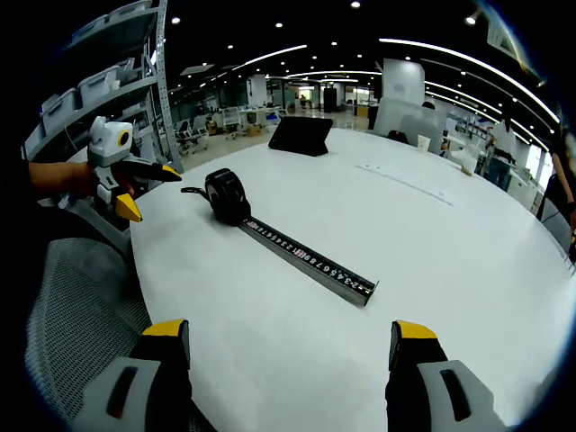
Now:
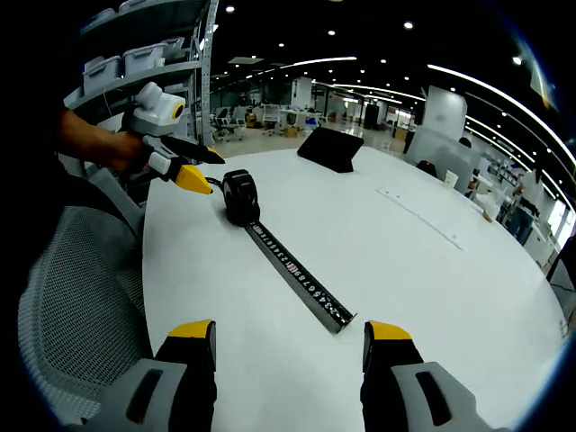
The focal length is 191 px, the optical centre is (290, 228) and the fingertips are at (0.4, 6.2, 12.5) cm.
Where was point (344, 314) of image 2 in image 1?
[366, 285]
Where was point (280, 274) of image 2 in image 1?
[289, 263]
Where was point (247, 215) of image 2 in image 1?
[238, 213]
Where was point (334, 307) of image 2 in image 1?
[354, 281]
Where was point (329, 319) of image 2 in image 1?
[353, 294]
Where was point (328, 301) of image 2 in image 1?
[347, 277]
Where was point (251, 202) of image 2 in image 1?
[240, 199]
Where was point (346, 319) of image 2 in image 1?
[369, 290]
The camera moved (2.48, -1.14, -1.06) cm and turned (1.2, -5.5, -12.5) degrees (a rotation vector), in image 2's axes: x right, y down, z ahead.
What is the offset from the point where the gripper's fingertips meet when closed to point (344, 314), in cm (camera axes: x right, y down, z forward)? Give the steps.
In image 1: (366, 285)
Lens distortion: small
Corrected for the turn = (366, 285) rotated by (-1.2, 5.5, 12.5) degrees = (373, 310)
Shift in x = 373 − 344 = 29 px
Pixels from centre = 373 − 290 = 83 px
Depth = (focal length × move right − pixels from centre × move ahead) / shift = (191 × 2.48 − 83 × (-1.06)) / 29 = (473.68 − (-87.98)) / 29 = 561.66 / 29 = 19.4 cm
Right of the camera ≈ 6.2 cm
Down from the camera ≈ 9.7 cm
From the fingertips = (right, down, depth) − fingertips = (6.2, 9.7, 19.4) − (0.4, 6.2, 12.5) = (5.8, 3.5, 6.9) cm
Between the fingers? no
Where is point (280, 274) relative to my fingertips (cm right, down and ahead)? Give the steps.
In image 1: (289, 263)
Lens distortion: small
Corrected for the turn = (289, 263) rotated by (-1.2, 5.5, 12.5) degrees = (299, 268)
Shift in x = 299 − 280 = 19 px
Pixels from centre = 299 − 290 = 9 px
Depth = (focal length × move right − pixels from centre × move ahead) / shift = (191 × 2.48 − 9 × (-1.06)) / 19 = (473.68 − (-9.54)) / 19 = 483.22 / 19 = 25.4 cm
Right of the camera ≈ -1.3 cm
Down from the camera ≈ 6.3 cm
From the fingertips = (right, down, depth) − fingertips = (-1.3, 6.3, 25.4) − (0.4, 6.2, 12.5) = (-1.7, 0.1, 12.9) cm
Between the fingers? no
